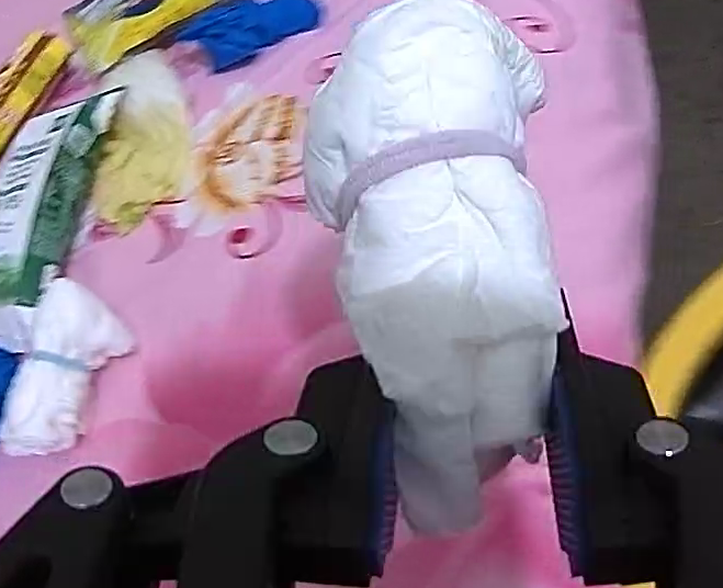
I'm trying to tell which is farther from the camera, the point at <311, 279> or the point at <131, 177>.
Options: the point at <131, 177> | the point at <311, 279>
the point at <131, 177>
Distance of the point at <311, 279> relative to the point at <1, 271>?
Options: 0.172 m | 0.365 m
0.172 m
The point at <488, 574> — depth?
Options: 0.403 m | 0.208 m
0.208 m
Check: the point at <506, 212> nearer than 0.05 m to camera?
Options: No | Yes
No
I want the depth gap: how far behind the point at <191, 462> is the point at <97, 20>?
Options: 0.192 m | 0.460 m | 0.124 m | 0.297 m
0.192 m
Give me the range from the camera to the point at <1, 271>.
Options: 0.712 m | 0.149 m | 0.326 m
0.326 m
Calculate the distance from the point at <97, 20> to the point at <488, 574>.
Options: 0.456 m | 0.950 m
0.456 m
What is the Euclidean distance between the point at <131, 177> and the point at <191, 462>?
Options: 0.085 m | 0.174 m | 0.357 m | 0.041 m
0.174 m
